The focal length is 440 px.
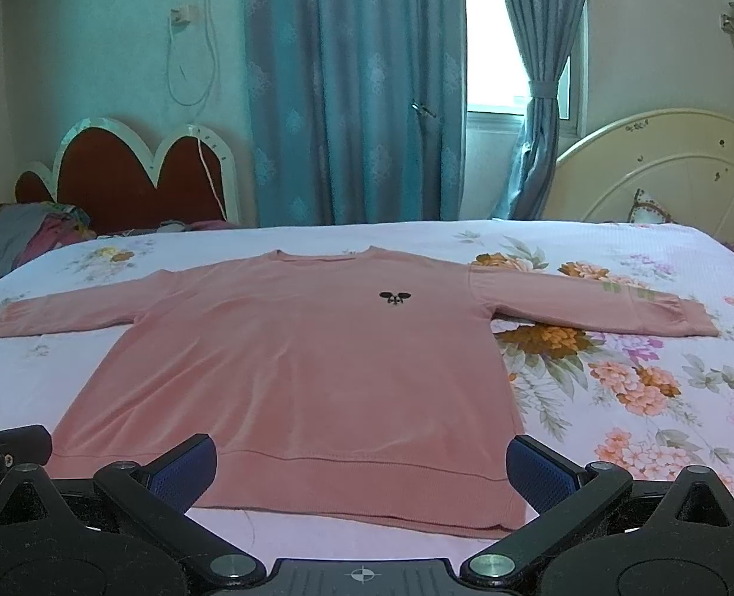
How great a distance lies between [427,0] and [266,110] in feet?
2.54

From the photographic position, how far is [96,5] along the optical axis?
59.06 inches

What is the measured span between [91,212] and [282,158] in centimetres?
107.9

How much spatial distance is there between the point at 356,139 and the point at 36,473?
174.4 centimetres

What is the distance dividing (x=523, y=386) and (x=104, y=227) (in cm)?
214.7

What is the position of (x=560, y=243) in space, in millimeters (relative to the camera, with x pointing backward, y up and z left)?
(-835, 117, -397)

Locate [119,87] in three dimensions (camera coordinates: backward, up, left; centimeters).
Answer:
(-168.4, 103.8, 117.3)

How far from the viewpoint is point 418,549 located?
27.5 cm

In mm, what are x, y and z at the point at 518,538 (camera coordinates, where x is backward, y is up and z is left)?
(-61, -39, -25)

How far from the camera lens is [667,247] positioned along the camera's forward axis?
2.651ft

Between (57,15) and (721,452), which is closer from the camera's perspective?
(721,452)

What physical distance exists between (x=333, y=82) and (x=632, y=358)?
58.90 inches

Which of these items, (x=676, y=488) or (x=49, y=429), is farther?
(x=49, y=429)

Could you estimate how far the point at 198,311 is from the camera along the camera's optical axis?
24.31 inches

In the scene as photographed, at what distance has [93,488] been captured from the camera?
74 mm

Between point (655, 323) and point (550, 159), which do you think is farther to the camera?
point (550, 159)

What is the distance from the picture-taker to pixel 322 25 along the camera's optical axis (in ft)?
4.79

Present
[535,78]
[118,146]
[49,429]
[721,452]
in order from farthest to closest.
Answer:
[118,146] > [535,78] > [49,429] > [721,452]

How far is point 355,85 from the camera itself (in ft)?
5.17

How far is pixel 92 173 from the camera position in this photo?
5.948 feet

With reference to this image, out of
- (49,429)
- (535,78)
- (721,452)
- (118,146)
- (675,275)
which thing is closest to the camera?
(721,452)

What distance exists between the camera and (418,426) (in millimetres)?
392

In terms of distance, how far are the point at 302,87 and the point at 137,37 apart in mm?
909
